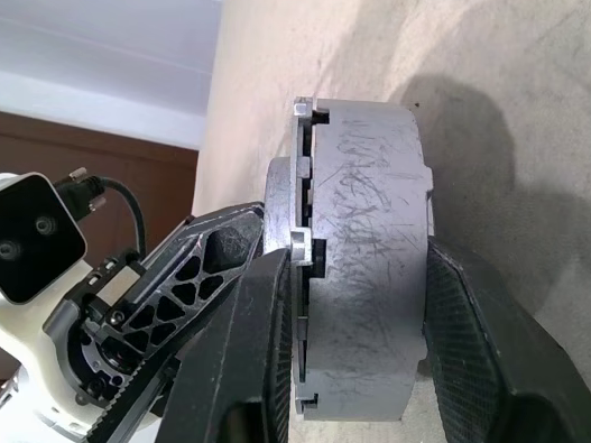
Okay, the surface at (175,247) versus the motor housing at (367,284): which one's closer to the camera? Of the surface at (175,247) and the motor housing at (367,284), the lower depth value goes to the motor housing at (367,284).
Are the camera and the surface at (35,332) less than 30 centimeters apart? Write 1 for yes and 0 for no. 1
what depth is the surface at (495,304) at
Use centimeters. The estimated depth of the surface at (495,304) from the camera is 6.9 centimeters.
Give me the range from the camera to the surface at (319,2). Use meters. The surface at (319,2) has a depth from the camera of 0.265 meters.
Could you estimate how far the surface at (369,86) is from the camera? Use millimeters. The surface at (369,86) appears at a camera distance of 195 millimeters.
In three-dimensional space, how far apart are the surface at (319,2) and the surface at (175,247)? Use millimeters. The surface at (319,2) and the surface at (175,247) sit about 190 millimeters from each other.
